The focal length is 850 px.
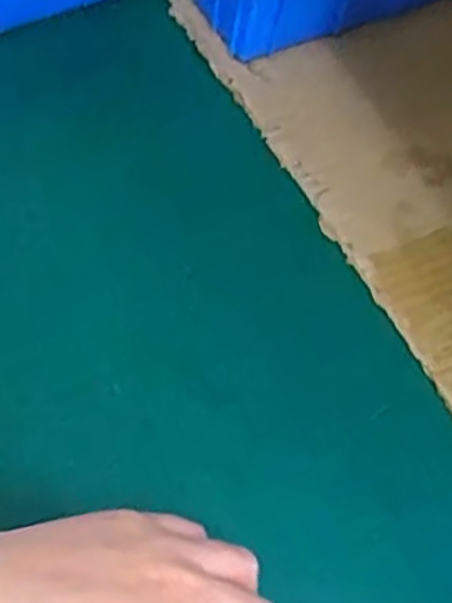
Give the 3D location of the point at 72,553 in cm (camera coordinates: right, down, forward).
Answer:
(-5.6, 9.1, 29.9)

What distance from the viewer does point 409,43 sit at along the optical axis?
57.1 centimetres

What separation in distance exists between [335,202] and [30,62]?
20.6 centimetres

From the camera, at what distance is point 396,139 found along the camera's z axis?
51.6cm

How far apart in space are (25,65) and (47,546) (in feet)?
1.076

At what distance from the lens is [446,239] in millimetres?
486

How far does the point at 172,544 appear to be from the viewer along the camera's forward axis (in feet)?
1.038

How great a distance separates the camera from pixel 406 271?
0.472m

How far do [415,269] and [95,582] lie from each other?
0.855ft

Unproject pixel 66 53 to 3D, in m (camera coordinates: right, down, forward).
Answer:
(-0.100, -0.154, 0.535)

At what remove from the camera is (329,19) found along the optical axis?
54.3 centimetres

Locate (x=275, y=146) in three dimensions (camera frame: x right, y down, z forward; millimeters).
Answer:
(28, -89, 509)

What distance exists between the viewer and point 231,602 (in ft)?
1.042

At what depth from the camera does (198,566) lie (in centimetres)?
31.6

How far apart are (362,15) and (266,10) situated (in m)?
0.080

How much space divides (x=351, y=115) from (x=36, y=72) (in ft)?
0.627

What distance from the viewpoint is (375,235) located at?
48.1 cm

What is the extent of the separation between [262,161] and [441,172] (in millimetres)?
102
